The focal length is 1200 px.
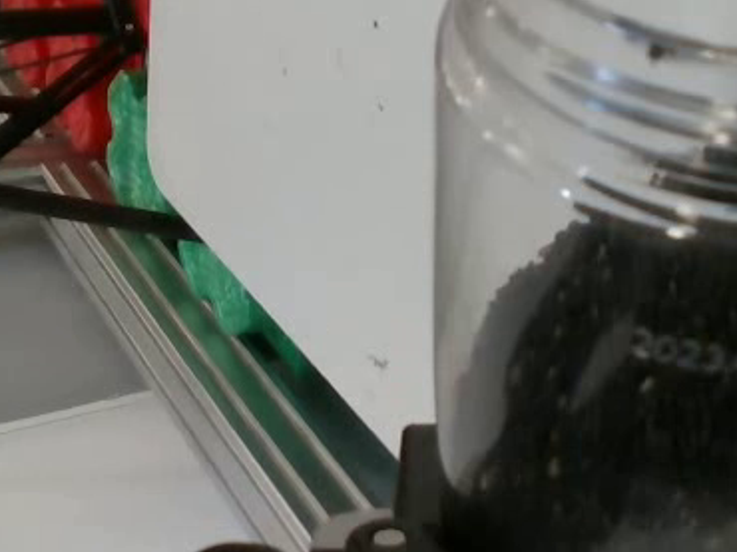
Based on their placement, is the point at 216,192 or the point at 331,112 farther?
the point at 216,192

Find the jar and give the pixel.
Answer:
[710, 252]

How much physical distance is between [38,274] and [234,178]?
41.3 cm

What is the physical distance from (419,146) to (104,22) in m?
0.450

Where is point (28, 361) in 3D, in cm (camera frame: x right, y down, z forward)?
(-26.1, 6.6, 93.7)

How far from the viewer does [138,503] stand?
0.828m

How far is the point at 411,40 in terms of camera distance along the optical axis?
510mm

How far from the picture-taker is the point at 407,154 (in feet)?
1.727

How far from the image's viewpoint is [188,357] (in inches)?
33.88

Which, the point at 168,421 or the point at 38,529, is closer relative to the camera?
the point at 38,529

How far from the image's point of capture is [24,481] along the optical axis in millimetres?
827

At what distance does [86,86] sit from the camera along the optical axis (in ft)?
2.820

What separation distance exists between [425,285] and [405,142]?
2.51 inches

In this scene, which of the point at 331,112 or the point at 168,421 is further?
the point at 168,421

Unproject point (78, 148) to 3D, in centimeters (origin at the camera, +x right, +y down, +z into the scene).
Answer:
(-25.5, -11.3, 107.0)

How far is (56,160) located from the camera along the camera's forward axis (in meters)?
1.083

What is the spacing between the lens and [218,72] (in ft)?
2.232

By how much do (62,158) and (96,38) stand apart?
14.3cm
